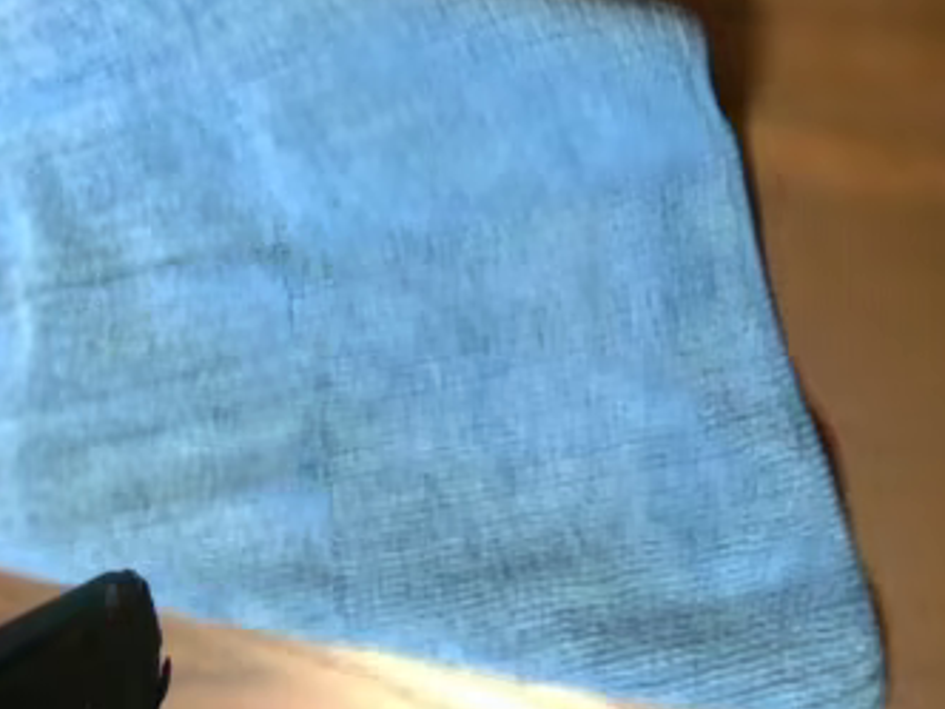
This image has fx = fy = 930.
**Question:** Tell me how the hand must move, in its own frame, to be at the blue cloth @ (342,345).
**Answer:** left 7.9 cm, down 5.4 cm, forward 18.2 cm

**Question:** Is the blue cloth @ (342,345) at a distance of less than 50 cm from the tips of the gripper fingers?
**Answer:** yes

